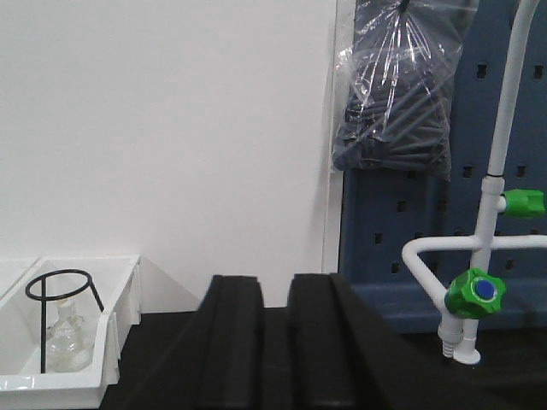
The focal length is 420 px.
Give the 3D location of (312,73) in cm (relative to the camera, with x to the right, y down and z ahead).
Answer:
(6.1, -18.2, 65.5)

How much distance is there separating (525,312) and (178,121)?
0.625 meters

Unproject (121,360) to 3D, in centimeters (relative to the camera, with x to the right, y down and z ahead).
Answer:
(-21.9, 24.7, 62.0)

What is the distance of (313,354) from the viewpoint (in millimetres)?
82

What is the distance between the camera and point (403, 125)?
23.55 inches

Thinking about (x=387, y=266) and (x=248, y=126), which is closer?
(x=248, y=126)

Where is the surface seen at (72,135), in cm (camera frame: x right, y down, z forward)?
(-30.3, -8.5, 64.5)

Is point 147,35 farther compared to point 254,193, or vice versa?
point 254,193

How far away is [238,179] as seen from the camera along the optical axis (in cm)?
68.9

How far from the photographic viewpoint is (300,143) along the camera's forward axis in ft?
2.240

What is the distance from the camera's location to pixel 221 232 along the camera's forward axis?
712mm

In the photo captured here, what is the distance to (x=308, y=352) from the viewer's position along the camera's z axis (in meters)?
0.082

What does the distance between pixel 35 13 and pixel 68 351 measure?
1.538 ft

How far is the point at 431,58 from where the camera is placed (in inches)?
23.79

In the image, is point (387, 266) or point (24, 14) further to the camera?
point (387, 266)

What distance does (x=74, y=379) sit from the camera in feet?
1.630

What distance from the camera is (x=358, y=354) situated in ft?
0.255

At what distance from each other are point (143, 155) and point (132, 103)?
79 millimetres

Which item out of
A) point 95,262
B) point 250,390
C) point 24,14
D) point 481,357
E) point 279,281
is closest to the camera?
point 250,390

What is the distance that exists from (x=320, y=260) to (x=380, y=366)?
68.0cm

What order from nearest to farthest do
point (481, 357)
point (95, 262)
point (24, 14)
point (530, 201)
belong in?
point (530, 201)
point (24, 14)
point (481, 357)
point (95, 262)

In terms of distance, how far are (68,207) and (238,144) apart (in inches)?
11.33

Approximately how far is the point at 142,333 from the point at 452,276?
530 millimetres
